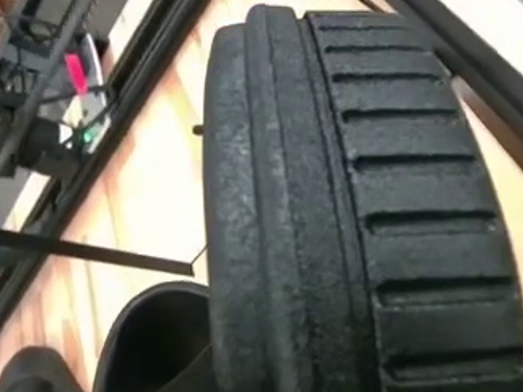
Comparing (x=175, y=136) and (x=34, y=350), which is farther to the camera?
(x=34, y=350)

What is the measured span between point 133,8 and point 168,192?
0.911 feet

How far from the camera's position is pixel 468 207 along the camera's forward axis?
59 millimetres

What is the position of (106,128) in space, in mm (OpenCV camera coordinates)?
(-169, -73, 581)

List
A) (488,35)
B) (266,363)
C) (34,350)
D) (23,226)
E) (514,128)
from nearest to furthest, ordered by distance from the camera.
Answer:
(266,363), (514,128), (488,35), (34,350), (23,226)

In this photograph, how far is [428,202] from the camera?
0.194 feet

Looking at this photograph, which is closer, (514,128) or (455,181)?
(455,181)

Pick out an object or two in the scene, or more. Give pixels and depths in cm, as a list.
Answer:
- ribbed sole (422,227): 5.7 cm

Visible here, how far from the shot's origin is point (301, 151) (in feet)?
0.208

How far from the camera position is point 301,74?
7.2cm

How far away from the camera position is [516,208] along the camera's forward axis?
0.214 meters

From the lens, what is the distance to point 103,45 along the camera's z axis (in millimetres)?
683

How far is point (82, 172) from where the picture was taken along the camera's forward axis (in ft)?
1.993

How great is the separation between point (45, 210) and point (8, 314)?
18.8cm

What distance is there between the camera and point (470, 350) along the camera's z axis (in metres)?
0.051

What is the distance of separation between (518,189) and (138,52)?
18.18 inches

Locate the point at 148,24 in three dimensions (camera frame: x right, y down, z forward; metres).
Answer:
(-0.120, -0.181, 0.564)

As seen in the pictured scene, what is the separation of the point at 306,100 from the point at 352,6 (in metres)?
0.307
